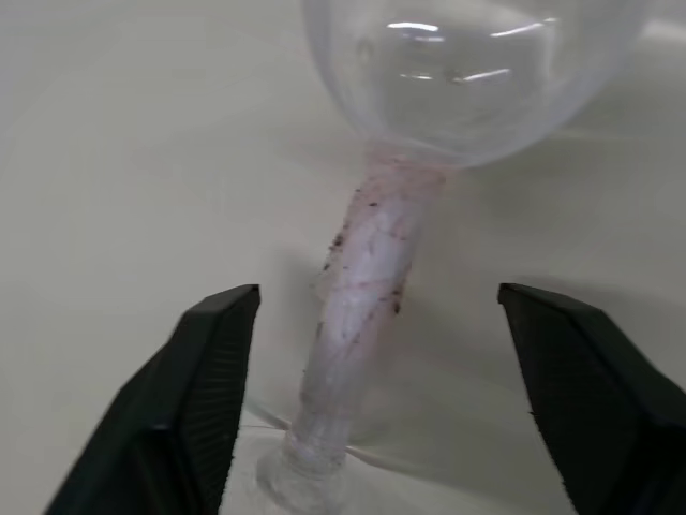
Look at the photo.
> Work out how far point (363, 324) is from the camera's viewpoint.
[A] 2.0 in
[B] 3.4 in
[B] 3.4 in
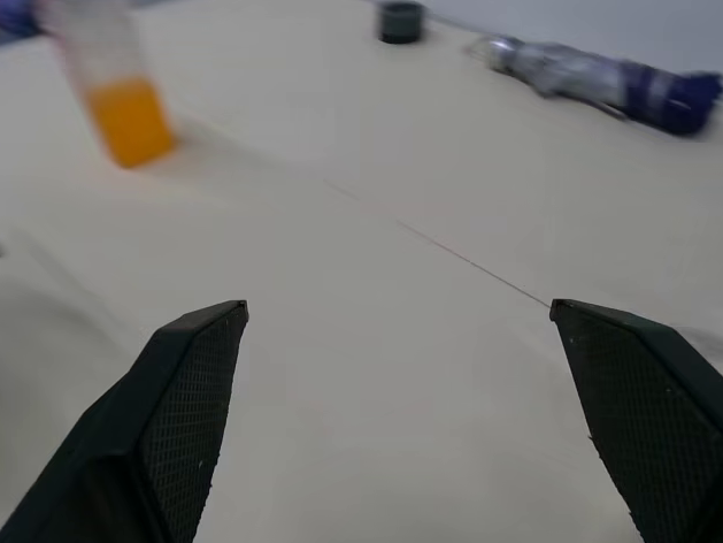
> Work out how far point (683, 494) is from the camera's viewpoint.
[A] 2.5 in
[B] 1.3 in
[A] 2.5 in
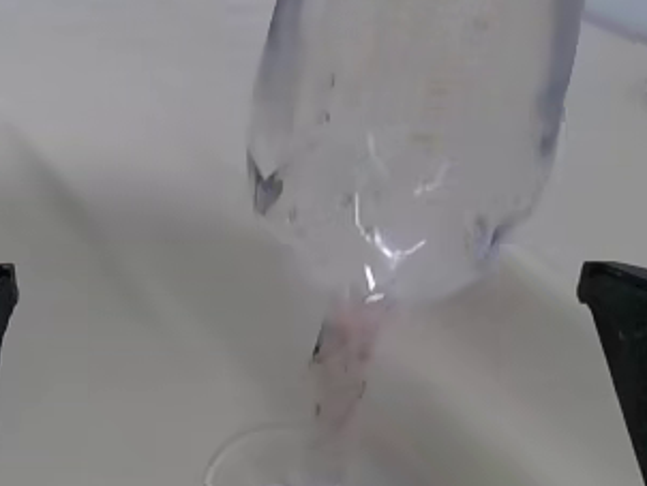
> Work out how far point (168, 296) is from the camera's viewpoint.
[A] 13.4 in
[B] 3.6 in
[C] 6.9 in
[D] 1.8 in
[A] 13.4 in
